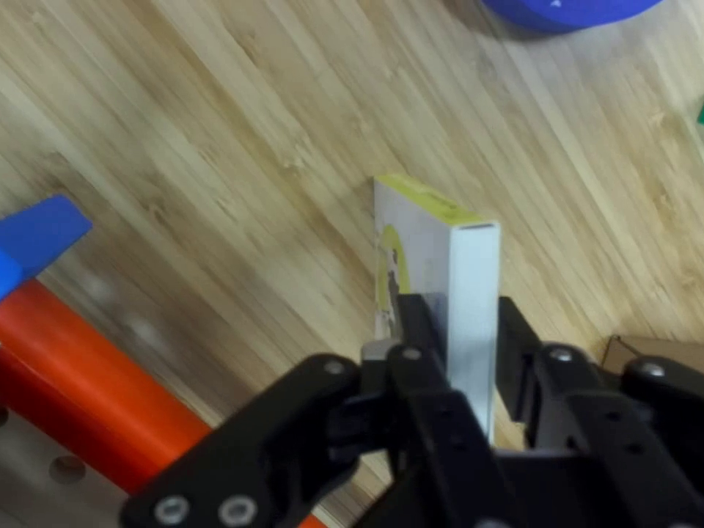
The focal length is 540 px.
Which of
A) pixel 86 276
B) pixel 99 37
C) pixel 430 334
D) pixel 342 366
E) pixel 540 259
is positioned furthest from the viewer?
pixel 540 259

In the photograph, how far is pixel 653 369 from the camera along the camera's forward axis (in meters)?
0.118

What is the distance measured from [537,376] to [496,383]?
0.034 meters

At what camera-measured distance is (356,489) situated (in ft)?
0.897

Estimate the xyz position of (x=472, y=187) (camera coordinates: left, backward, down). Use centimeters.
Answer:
(-5.3, -23.4, -3.3)

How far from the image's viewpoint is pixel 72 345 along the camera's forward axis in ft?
0.535

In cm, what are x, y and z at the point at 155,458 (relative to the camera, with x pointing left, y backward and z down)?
(6.3, -17.5, 6.3)

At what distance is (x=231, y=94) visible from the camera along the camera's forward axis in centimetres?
20.8

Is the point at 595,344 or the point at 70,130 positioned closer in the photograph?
the point at 70,130

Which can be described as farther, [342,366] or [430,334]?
[430,334]

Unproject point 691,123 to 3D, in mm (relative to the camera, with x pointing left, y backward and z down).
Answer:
(-154, -241, -64)

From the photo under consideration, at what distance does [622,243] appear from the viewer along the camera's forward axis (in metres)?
0.254

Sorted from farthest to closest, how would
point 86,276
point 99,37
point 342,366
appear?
point 86,276 → point 99,37 → point 342,366

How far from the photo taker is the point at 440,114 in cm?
22.2

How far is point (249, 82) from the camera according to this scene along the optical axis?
8.17 inches

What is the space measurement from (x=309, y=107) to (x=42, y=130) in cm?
9.9

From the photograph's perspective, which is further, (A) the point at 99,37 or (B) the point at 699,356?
(B) the point at 699,356

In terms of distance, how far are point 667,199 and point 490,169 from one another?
0.091 meters

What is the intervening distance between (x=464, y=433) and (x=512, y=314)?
0.067 m

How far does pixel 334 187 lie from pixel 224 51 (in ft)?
0.218

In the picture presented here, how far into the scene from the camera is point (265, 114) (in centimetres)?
21.2

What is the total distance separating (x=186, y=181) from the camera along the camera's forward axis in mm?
215

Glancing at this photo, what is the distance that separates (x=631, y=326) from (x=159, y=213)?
0.231 m
